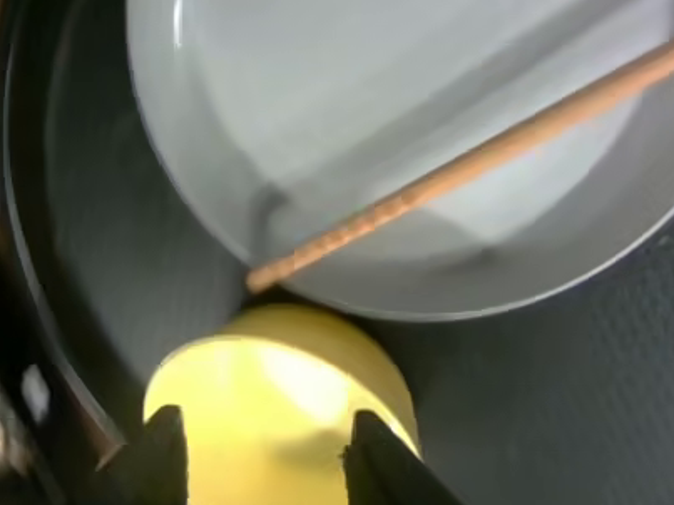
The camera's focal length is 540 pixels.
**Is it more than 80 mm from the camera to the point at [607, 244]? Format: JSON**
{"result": true}

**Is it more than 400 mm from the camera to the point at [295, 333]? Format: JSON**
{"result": false}

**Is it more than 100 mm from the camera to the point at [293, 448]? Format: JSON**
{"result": true}

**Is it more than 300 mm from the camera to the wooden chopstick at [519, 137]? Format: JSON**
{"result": false}

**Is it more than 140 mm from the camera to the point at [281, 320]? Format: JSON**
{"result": true}

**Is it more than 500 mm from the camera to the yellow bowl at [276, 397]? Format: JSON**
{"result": false}

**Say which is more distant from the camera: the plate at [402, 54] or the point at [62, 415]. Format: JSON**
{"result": "point at [62, 415]"}

